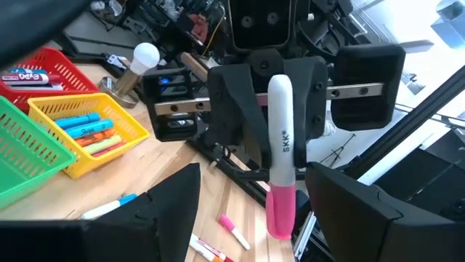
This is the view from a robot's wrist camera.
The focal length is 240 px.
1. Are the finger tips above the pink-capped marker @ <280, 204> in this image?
Yes.
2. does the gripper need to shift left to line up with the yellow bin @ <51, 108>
Yes.
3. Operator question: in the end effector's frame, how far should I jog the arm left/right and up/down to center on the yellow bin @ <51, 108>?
Shift 26.7 cm to the left and 2.4 cm down.
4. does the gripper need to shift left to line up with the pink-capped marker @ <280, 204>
No.
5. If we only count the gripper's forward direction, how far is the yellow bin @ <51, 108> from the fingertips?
Estimated 22.0 cm.
